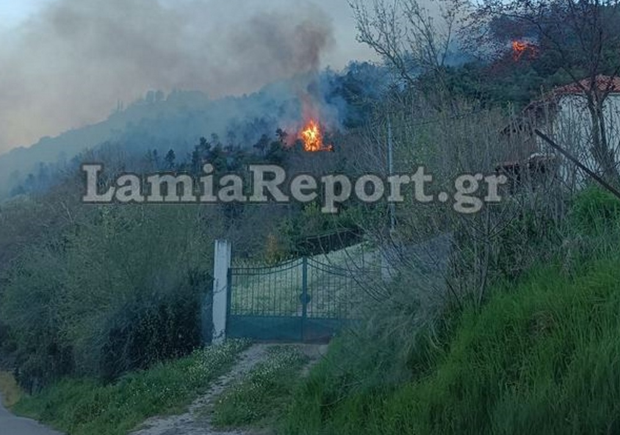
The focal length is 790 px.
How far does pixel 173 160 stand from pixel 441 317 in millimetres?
28992

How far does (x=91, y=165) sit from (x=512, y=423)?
67.4ft

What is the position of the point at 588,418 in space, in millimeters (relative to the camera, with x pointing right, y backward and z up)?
(1992, -5681, -1440)

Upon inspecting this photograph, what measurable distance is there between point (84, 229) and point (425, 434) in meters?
16.3

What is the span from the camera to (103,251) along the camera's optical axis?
19.0 metres

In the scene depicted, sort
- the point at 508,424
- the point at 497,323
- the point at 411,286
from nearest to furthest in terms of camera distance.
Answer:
the point at 508,424 → the point at 497,323 → the point at 411,286

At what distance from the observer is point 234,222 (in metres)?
29.3

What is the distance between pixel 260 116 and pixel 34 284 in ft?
71.8

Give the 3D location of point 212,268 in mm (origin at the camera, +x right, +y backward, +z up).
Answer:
(-2303, -18469, -1191)

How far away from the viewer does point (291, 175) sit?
2279 centimetres

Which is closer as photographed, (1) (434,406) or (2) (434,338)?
(1) (434,406)

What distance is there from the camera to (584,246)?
8366 mm

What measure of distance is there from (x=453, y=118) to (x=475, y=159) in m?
0.91

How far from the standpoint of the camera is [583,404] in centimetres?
583

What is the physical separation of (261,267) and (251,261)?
255 cm

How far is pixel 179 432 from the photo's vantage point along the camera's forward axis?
1128 cm

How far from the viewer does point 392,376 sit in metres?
8.27

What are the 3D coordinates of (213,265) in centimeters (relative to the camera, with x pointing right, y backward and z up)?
(-224, -1820, -112)

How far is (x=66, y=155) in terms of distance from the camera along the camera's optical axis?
42.8 m

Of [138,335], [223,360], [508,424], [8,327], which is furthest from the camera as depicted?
[8,327]

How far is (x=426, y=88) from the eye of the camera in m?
15.2

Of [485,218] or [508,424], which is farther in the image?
[485,218]

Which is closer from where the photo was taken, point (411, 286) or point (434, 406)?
point (434, 406)
